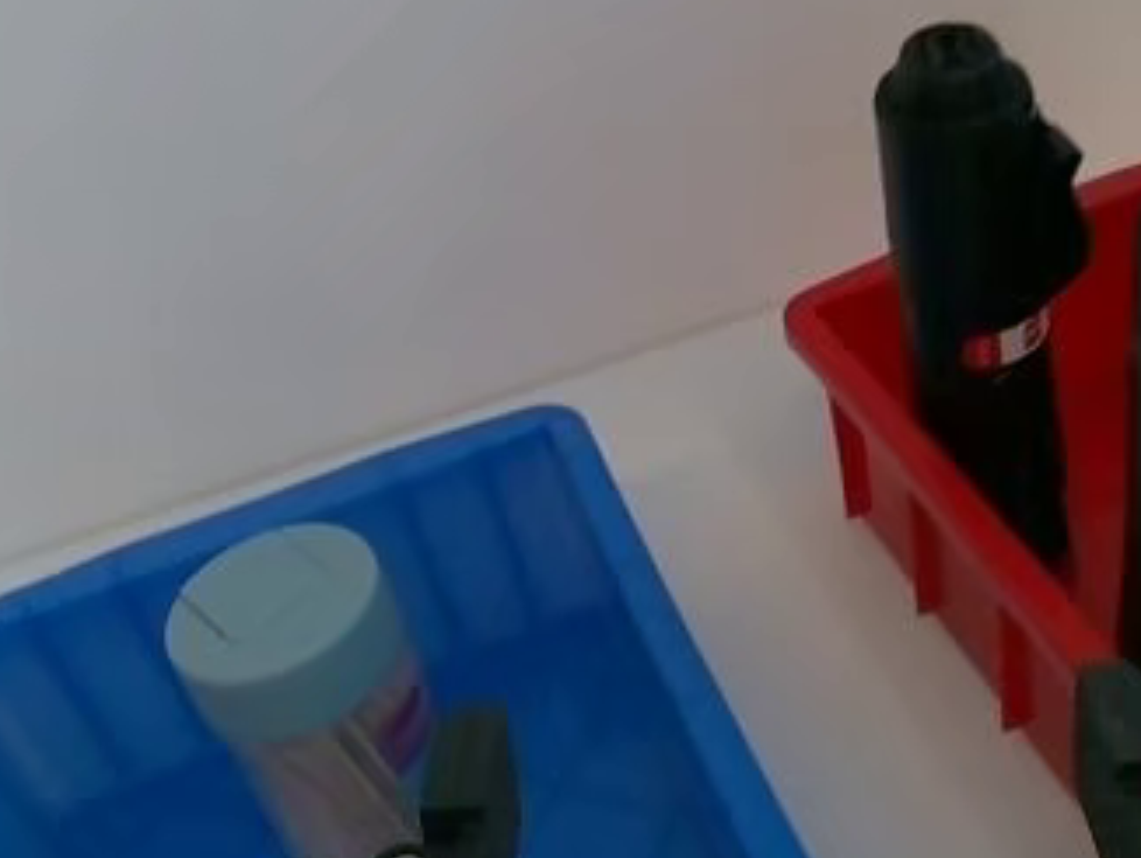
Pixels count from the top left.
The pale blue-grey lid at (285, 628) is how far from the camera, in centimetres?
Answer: 30 centimetres
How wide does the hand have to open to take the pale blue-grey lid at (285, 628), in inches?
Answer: 2 inches
